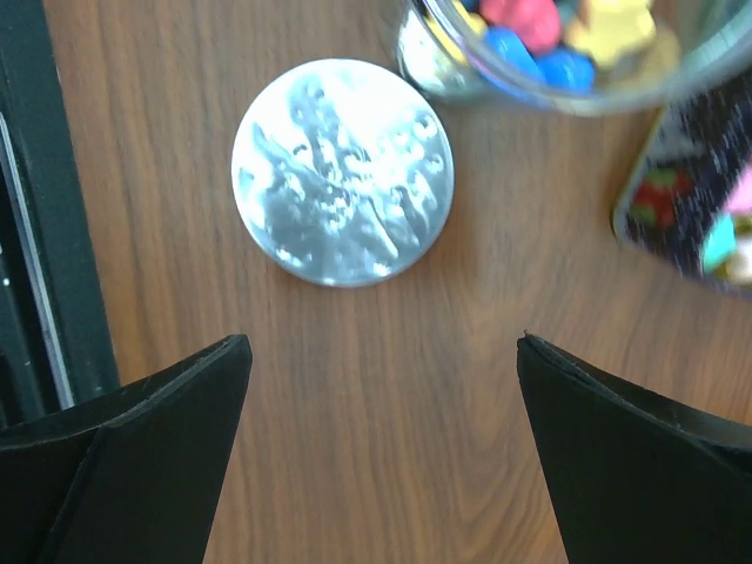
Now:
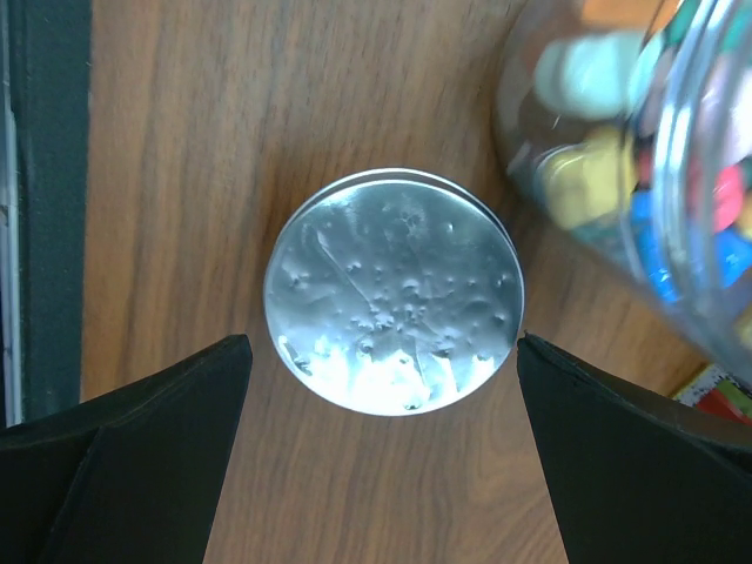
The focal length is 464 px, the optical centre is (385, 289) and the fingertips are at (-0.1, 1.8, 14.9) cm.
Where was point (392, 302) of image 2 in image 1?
[340, 172]
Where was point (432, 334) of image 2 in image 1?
[383, 192]
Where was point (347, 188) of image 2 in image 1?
[276, 84]
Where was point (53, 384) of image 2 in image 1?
[90, 355]
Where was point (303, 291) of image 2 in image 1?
[266, 185]
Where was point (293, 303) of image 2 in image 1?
[261, 198]
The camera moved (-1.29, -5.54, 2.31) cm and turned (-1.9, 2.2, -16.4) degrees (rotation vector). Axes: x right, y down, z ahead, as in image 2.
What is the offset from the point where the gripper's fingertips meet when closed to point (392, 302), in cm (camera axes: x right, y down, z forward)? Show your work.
Match in image 1: (340, 172)
Lens distortion: small
Without the rotation = (340, 172) rotated by (1.9, -2.2, 16.4) degrees = (359, 145)
Disparity in y = 145 - 302 = -157 px
Pixels from centre = 145 - 289 = -144 px
Depth = (focal length * move down - pixels from centre * move ahead) / disparity = (464 * (-5.54) - (-144) * 2.31) / (-157) = (-2570.56 - (-332.64)) / (-157) = -2237.92 / (-157) = 14.3 cm
Right of the camera = (x - centre x) * depth / focal length = (392 - 385) * 14.3 / 464 = 0.2 cm
Down from the camera = (y - centre y) * depth / focal length = (302 - 289) * 14.3 / 464 = 0.4 cm
Offset = (right, down, depth) - fingertips = (0.2, 0.4, 14.3) - (-0.1, 1.8, 14.9) = (0.3, -1.4, -0.6) cm
Between the fingers? maybe
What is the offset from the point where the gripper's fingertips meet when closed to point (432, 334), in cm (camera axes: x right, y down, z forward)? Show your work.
Match in image 1: (383, 192)
Lens distortion: small
Without the rotation = (383, 192) rotated by (1.9, -2.2, 16.4) degrees = (395, 177)
Disparity in y = 177 - 334 = -157 px
Pixels from centre = 177 - 289 = -112 px
Depth = (focal length * move down - pixels from centre * move ahead) / disparity = (464 * (-5.54) - (-112) * 2.31) / (-157) = (-2570.56 - (-258.72)) / (-157) = -2311.84 / (-157) = 14.7 cm
Right of the camera = (x - centre x) * depth / focal length = (432 - 385) * 14.7 / 464 = 1.5 cm
Down from the camera = (y - centre y) * depth / focal length = (334 - 289) * 14.7 / 464 = 1.4 cm
Offset = (right, down, depth) - fingertips = (1.5, 1.4, 14.7) - (-0.1, 1.8, 14.9) = (1.6, -0.4, -0.2) cm
Between the fingers? yes
